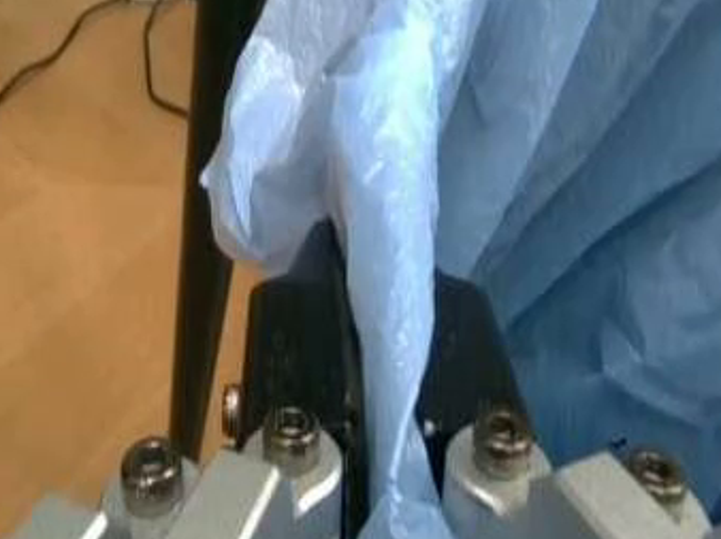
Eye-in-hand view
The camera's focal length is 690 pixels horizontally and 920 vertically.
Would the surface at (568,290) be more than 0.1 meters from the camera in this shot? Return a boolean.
True

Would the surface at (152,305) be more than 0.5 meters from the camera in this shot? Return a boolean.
True

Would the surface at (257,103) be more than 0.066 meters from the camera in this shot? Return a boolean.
True

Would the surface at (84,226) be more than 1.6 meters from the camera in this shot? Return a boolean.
False

